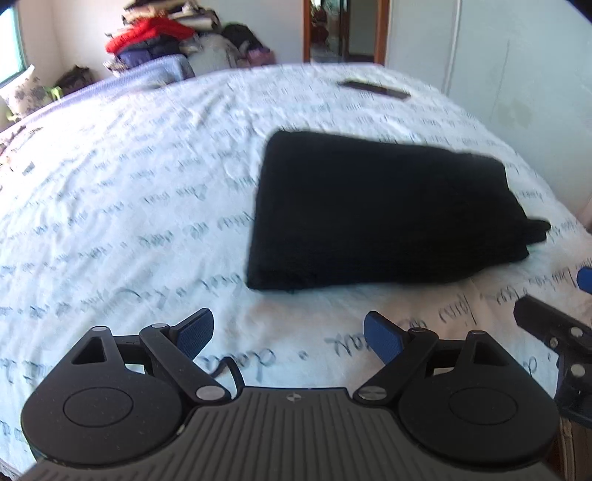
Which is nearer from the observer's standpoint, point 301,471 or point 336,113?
point 301,471

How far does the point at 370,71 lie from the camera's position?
0.636m

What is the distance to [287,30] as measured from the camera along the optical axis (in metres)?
2.015

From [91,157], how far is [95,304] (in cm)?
34.7

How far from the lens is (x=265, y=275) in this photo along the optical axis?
189 millimetres

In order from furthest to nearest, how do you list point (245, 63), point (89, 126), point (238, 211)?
point (245, 63), point (89, 126), point (238, 211)

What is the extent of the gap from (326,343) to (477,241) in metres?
0.149

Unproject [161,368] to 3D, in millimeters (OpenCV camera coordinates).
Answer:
(-39, 36, 69)

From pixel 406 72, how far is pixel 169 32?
1.672 meters

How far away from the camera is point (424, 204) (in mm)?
224

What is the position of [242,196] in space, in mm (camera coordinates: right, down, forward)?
(-53, -53, 279)

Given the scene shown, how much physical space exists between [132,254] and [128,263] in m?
0.012

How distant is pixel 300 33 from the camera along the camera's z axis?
2040 millimetres

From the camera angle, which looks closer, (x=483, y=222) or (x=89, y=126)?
(x=483, y=222)

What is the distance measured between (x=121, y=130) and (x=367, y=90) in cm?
52.5

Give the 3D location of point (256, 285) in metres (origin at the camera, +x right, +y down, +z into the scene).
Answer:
(-0.026, 0.027, 0.193)

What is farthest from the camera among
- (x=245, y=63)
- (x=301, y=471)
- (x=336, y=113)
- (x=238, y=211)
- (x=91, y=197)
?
(x=245, y=63)

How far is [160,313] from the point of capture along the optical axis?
7.28 inches

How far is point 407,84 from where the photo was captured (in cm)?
55.7

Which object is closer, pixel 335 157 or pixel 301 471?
pixel 301 471

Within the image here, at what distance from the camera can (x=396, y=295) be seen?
0.188 m

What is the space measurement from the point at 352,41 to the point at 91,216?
171.36 inches

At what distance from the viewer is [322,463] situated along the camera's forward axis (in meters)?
0.039
